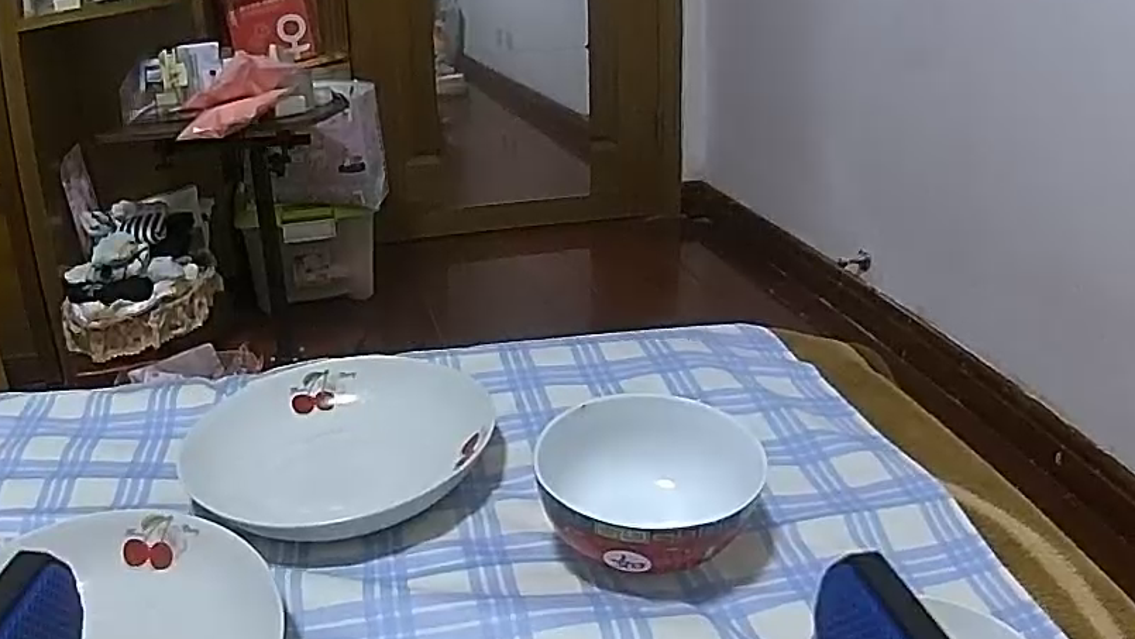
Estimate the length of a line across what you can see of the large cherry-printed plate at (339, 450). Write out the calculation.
Actual size ~ 18.4 cm
Edges: (179, 470), (493, 429)
Size in the image = sqrt((493 - 179)**2 + (470 - 429)**2) = 317 px
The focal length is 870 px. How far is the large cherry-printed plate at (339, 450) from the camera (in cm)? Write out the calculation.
Depth = focal length * actual size / size in the image = 870 * 18.4 / 317 = 50.5 cm
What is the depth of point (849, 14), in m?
1.504
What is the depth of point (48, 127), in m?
1.442
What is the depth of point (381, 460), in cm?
50.6
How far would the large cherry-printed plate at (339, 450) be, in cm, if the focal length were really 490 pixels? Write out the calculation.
Depth = focal length * actual size / size in the image = 490 * 18.4 / 317 = 28.4 cm
